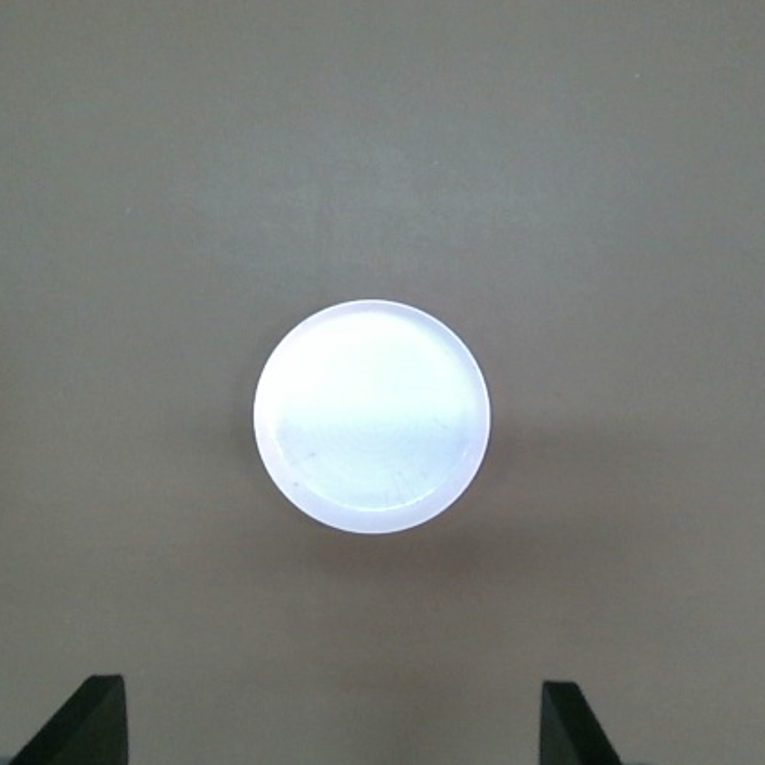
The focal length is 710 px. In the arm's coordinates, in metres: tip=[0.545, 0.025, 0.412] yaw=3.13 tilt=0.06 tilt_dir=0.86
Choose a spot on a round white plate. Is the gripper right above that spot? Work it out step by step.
Round white plate: at (371, 415)
Spot straight below the gripper: (385, 434)
Gap right in the picture: about -0.011 m
Gap up in the picture: about 0.015 m
Picture right, in the arm's axes = (cos(yaw), sin(yaw)) = (cos(3.13), sin(3.13)) = (-1.000, 0.012)
Picture up, in the arm's axes = (-sin(yaw), cos(yaw)) = (-0.012, -1.000)
Move = gap right * picture right + gap up * picture up = -0.011 * (-1.000, 0.012) + 0.015 * (-0.012, -1.000) = (0.011, -0.015) m
Goal = tip + move = (0.545, 0.025) + (0.011, -0.015) = (0.556, 0.010) m
Length of the move = sqrt(0.011^2 + (-0.015)^2) = 0.019 m
Lined up (within 0.02 m)? 0.019 < 0.02, so yes
